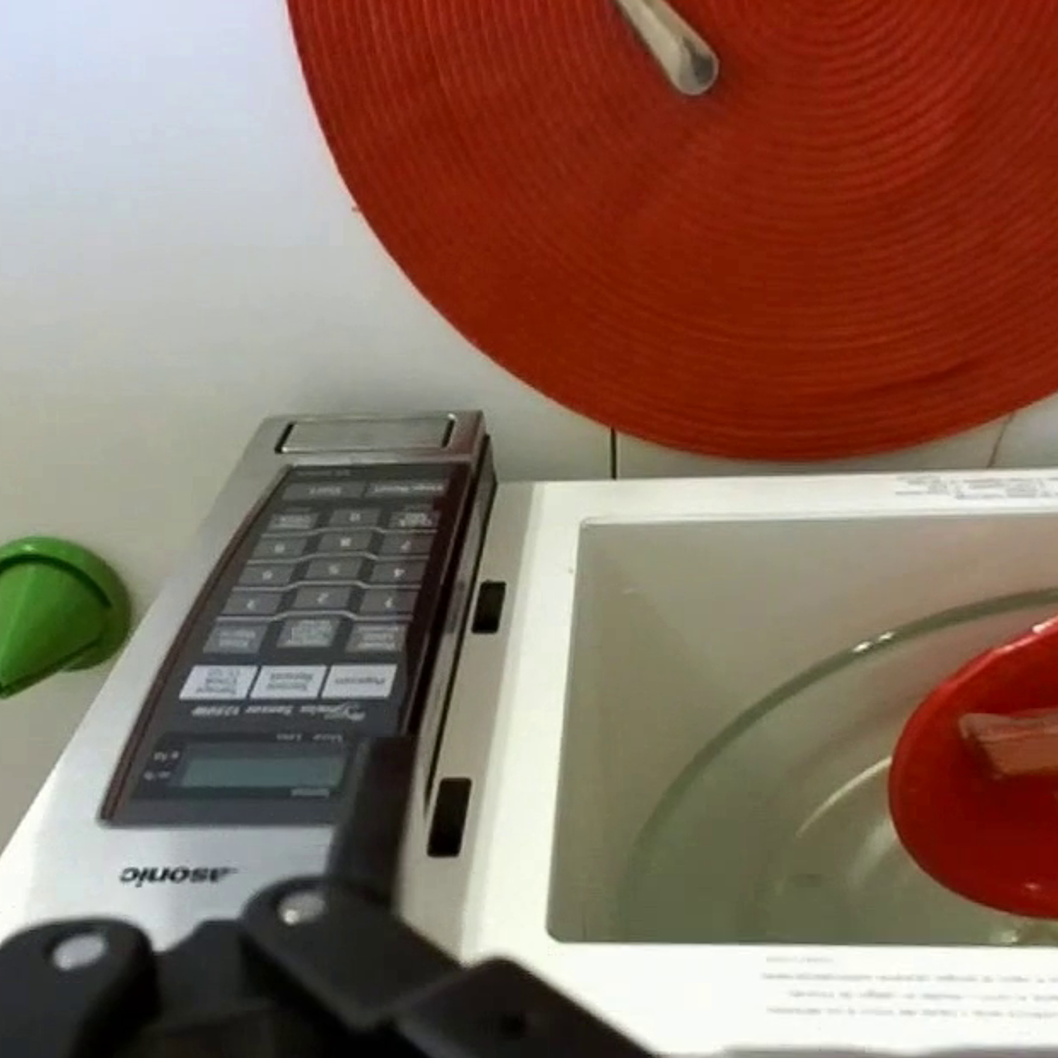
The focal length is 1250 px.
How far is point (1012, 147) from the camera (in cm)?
44.0
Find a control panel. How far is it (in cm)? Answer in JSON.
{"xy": [314, 594], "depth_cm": 38.0}
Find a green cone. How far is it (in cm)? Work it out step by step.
Position in the image: (45, 622)
Edge pixels: (48, 536), (59, 672)
Size in pixels = √((59 − 48)² + (672 − 536)²) = 136 px
Real size ≈ 6.2 cm
Depth = focal length × real size / size in pixels = 1250 × 6.2 / 136 = 57.0 cm
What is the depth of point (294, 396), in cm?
51.5
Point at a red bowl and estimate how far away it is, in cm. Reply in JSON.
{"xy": [963, 838], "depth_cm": 47.4}
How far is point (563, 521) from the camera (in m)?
0.470
